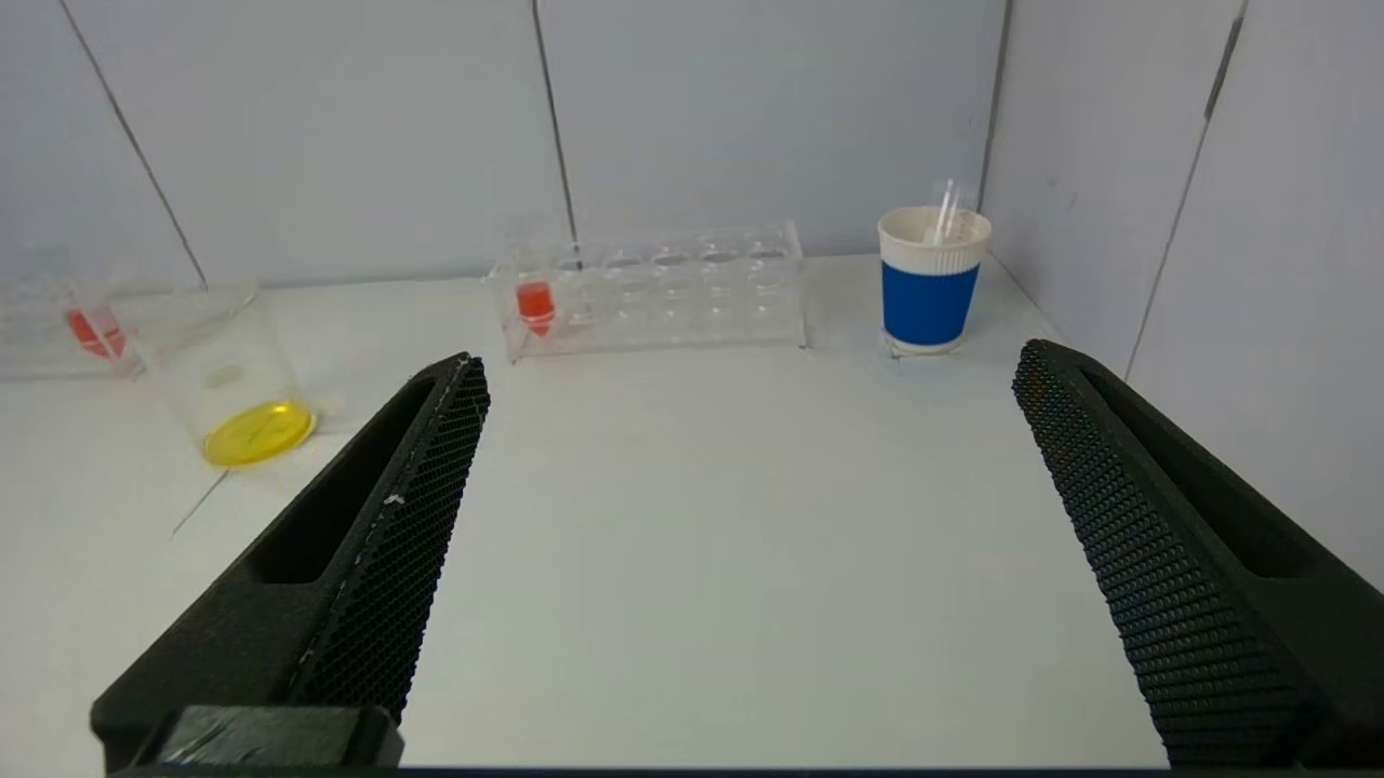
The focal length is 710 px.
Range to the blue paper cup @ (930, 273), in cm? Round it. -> 48
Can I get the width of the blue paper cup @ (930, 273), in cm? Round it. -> 6
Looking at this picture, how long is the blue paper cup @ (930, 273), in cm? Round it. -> 11
